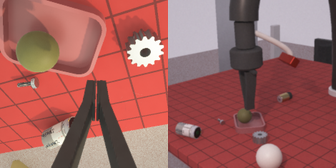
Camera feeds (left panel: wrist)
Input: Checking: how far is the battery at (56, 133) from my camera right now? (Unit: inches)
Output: 11.2in, roughly.
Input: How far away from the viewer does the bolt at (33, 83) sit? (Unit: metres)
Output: 0.231m from the camera.
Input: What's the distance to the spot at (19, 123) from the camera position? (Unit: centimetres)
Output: I'd estimate 31.8cm.
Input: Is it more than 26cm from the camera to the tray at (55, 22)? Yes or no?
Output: No.
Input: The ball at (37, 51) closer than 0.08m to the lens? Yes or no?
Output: No.
